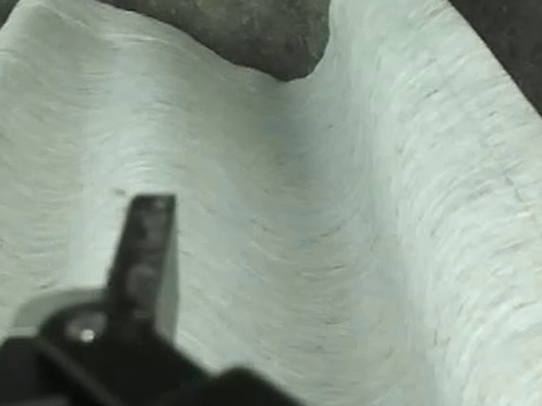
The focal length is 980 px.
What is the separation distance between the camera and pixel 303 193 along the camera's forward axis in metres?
0.975

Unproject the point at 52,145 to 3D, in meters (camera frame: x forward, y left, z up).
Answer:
(0.891, 0.199, 0.053)

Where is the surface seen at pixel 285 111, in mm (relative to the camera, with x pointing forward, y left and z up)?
(1215, -17, 114)

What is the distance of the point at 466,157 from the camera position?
0.588 m

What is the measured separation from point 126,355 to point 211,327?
556 mm

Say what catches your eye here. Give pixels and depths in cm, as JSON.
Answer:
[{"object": "curtain", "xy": [246, 152], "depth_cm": 101.8}]

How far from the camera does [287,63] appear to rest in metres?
1.452

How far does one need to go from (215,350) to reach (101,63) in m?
0.560

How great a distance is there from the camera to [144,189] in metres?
0.826

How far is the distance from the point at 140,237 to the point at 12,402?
34mm

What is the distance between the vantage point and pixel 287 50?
1443mm

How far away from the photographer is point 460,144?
601 millimetres

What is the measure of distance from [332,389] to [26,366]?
56.4cm

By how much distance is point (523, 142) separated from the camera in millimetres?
582

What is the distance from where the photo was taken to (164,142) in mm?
936
